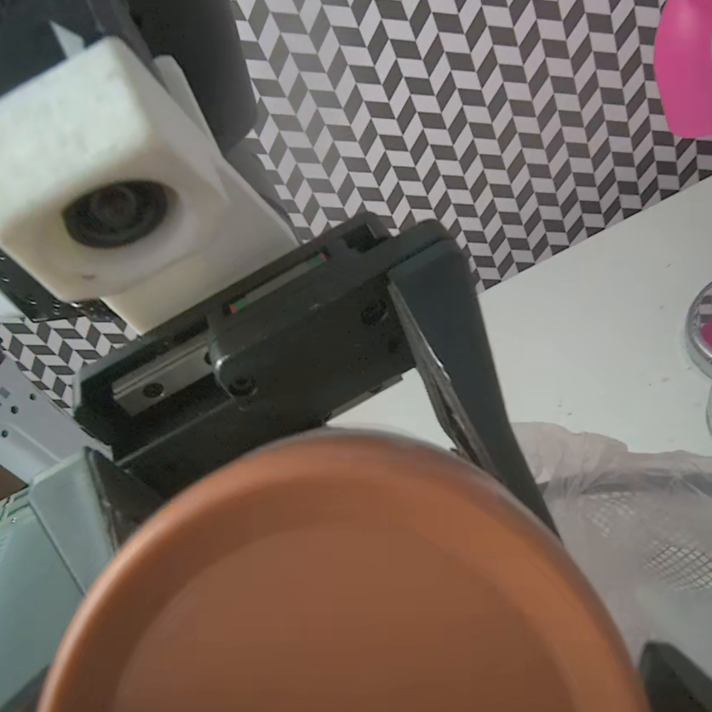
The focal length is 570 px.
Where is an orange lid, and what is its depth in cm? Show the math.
Position in the image: (231, 690)
Opposite edges: (65, 639), (620, 639)
Size in the image = 620 - 65 = 555 px
Physical size: about 7.2 cm
Distance from the camera = focal length * physical size / size in the image = 570 * 7.2 / 555 = 7.4 cm
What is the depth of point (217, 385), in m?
0.161
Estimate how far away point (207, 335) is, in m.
0.152
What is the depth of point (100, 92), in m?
0.088
